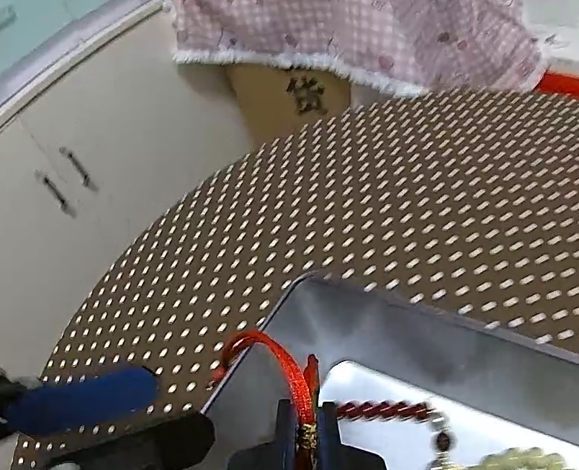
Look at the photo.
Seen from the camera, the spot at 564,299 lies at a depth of 19.0 centimeters.
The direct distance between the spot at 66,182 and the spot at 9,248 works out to 17.5 centimeters.
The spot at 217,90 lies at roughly 109.7 centimeters from the camera.
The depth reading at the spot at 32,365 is 79.4 centimeters.
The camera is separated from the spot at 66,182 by 81.8 centimeters.
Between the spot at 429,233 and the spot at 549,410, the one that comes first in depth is the spot at 549,410.
